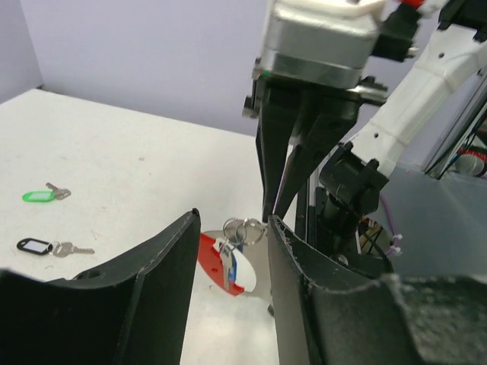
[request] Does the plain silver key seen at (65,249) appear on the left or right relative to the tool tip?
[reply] Should be left.
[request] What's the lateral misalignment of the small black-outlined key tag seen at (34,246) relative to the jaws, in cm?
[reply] Something like 28.3 cm left.
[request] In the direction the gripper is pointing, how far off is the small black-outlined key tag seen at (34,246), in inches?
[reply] Something like 4.2 in.
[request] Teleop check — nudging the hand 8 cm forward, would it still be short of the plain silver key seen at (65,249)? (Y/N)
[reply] Y.
